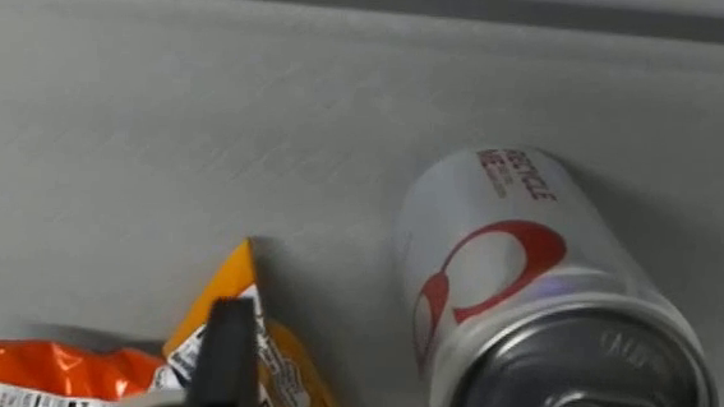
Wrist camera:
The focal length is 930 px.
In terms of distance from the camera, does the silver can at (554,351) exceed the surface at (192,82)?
no
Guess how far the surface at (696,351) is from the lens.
17.9 centimetres
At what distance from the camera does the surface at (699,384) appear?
18.1 centimetres
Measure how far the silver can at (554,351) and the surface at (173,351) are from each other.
11.3 centimetres
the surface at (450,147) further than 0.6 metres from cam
no
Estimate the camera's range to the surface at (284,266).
28.2 centimetres
